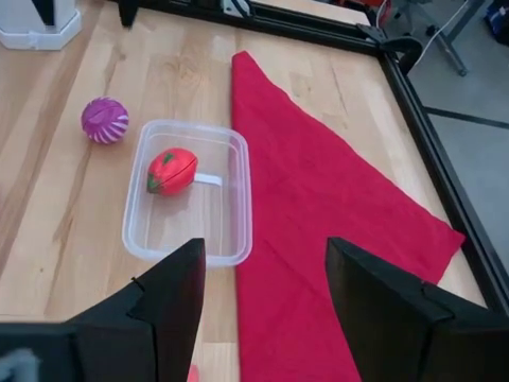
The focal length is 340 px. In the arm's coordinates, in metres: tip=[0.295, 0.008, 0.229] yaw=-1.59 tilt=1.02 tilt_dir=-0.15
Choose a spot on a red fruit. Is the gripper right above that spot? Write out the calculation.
Red fruit: pixel (172, 169)
Going straight down, the gripper lands at: (188, 376)
Offset right in the picture ≈ -0.037 m
Offset up in the picture ≈ 0.188 m
Picture right, in the arm's axes = (cos(yaw), sin(yaw)) = (cos(-1.59), sin(-1.59)) = (-0.019, -1.000)
Picture up, in the arm's axes = (-sin(yaw), cos(yaw)) = (1.000, -0.019)
Move = offset right × picture right + offset up × picture up = -0.037 × (-0.019, -1.000) + 0.188 × (1.000, -0.019) = (0.189, 0.033) m
New position = tip + move = (0.295, 0.008) + (0.189, 0.033) = (0.484, 0.041) m
Length of the move = √(0.189² + 0.033²) = 0.192 m
Lined up (within 0.02 m)? 0.192 ≥ 0.02, so no
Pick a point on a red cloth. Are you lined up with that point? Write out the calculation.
Red cloth: pixel (322, 195)
Going straight down, the gripper lands at: (188, 376)
Offset right in the picture ≈ 0.160 m
Offset up in the picture ≈ 0.217 m
Picture right, in the arm's axes = (cos(yaw), sin(yaw)) = (cos(-1.59), sin(-1.59)) = (-0.019, -1.000)
Picture up, in the arm's axes = (-sin(yaw), cos(yaw)) = (1.000, -0.019)
Move = offset right × picture right + offset up × picture up = 0.160 × (-0.019, -1.000) + 0.217 × (1.000, -0.019) = (0.214, -0.164) m
New position = tip + move = (0.295, 0.008) + (0.214, -0.164) = (0.509, -0.156) m
Length of the move = √(0.214² + (-0.164)²) = 0.270 m
Lined up (within 0.02 m)? 0.270 ≥ 0.02, so no
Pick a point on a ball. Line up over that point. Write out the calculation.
Ball: pixel (104, 115)
Going straight down, the gripper lands at: (188, 376)
Offset right in the picture ≈ -0.121 m
Offset up in the picture ≈ 0.256 m
Picture right, in the arm's axes = (cos(yaw), sin(yaw)) = (cos(-1.59), sin(-1.59)) = (-0.019, -1.000)
Picture up, in the arm's axes = (-sin(yaw), cos(yaw)) = (1.000, -0.019)
Move = offset right × picture right + offset up × picture up = -0.121 × (-0.019, -1.000) + 0.256 × (1.000, -0.019) = (0.258, 0.116) m
New position = tip + move = (0.295, 0.008) + (0.258, 0.116) = (0.553, 0.124) m
Length of the move = √(0.258² + 0.116²) = 0.283 m
Lined up before the move (within 0.02 m)? 0.283 ≥ 0.02, so no
